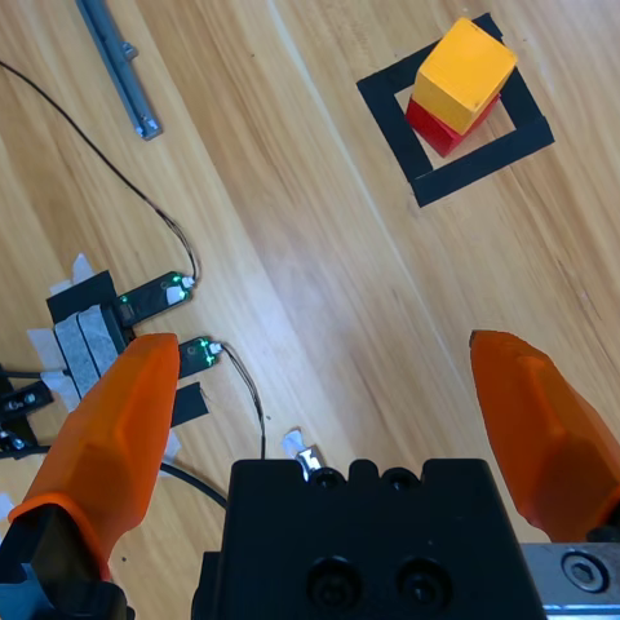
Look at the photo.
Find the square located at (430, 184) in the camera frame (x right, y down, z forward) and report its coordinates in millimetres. (89, -97, 359)
